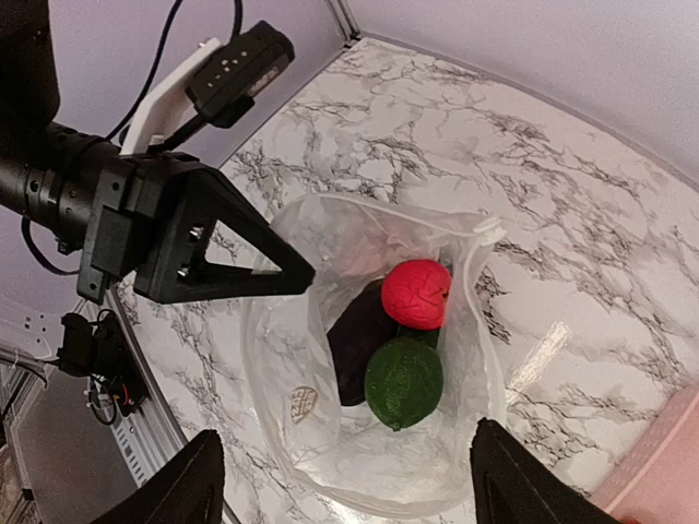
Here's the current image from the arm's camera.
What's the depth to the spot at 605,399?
30.2 cm
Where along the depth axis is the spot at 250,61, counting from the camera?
14.9 cm
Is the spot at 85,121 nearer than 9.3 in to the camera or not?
no
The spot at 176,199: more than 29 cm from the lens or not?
no
